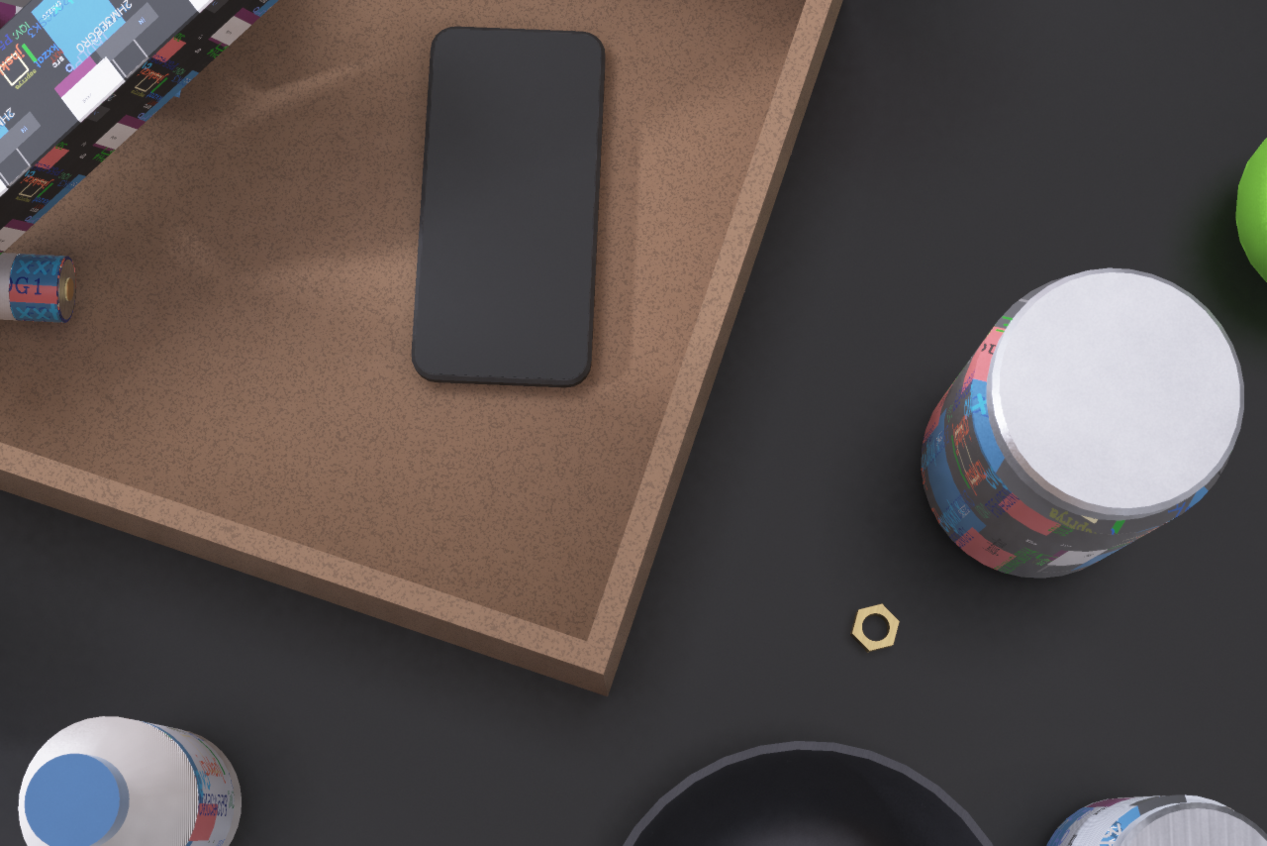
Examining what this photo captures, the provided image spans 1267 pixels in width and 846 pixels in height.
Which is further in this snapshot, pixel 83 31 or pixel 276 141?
pixel 276 141

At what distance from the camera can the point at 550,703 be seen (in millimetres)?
790

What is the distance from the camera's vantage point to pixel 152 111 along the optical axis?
750 millimetres

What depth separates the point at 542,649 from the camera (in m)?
0.674

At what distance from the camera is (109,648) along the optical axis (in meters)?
0.794

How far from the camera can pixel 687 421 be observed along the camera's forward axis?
68.9 cm

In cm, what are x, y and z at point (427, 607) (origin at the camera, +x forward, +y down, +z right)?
(67.7, 6.0, -6.7)

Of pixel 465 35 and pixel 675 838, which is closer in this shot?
pixel 675 838

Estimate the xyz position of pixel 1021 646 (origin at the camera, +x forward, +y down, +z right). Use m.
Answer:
(0.794, 0.086, 0.149)

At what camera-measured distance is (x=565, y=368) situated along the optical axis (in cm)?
80.3

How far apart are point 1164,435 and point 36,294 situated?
1.386 ft

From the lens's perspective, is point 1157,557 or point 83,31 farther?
point 1157,557

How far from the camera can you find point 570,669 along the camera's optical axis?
27.64 inches

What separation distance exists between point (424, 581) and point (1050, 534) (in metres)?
0.244

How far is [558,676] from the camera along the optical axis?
0.766 metres

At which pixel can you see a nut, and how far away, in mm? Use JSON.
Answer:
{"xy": [882, 614], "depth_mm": 788}

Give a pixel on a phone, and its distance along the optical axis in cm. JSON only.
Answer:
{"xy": [509, 207], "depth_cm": 81.6}

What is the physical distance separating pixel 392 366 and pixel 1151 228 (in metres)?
0.306

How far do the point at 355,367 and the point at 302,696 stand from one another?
12.9 cm
